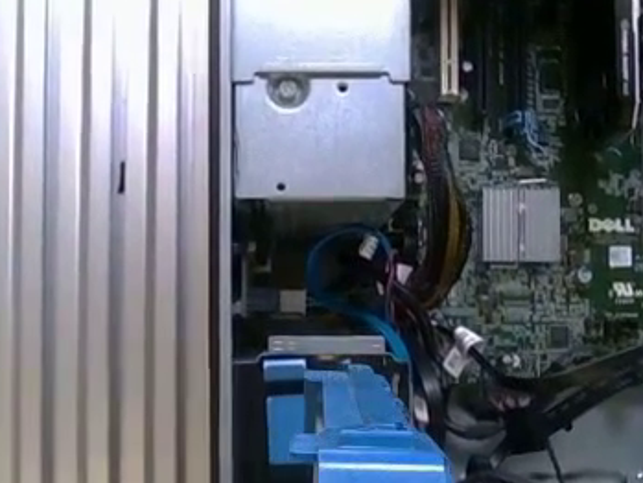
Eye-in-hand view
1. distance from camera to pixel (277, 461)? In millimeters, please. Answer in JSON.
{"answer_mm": 265}
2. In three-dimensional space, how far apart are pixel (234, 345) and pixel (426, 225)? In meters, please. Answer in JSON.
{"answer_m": 0.117}
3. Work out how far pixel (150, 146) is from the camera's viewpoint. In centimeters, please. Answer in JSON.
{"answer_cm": 43.7}
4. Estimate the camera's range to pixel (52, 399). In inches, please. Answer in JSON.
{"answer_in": 16.3}
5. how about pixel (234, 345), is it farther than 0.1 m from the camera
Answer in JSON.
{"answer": true}
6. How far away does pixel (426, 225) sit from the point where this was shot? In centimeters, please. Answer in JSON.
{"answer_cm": 35.0}
